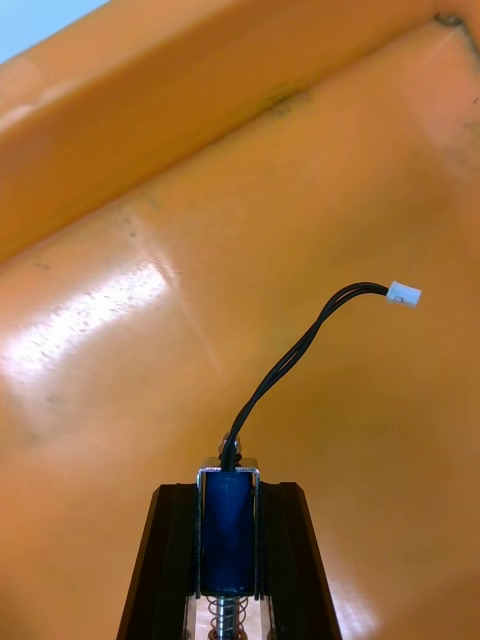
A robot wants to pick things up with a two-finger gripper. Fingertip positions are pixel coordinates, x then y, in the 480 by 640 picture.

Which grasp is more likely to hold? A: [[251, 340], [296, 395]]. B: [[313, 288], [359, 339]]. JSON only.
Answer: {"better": "A", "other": "slips"}

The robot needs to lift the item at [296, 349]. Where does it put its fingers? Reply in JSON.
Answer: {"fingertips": [[255, 333], [307, 386]]}

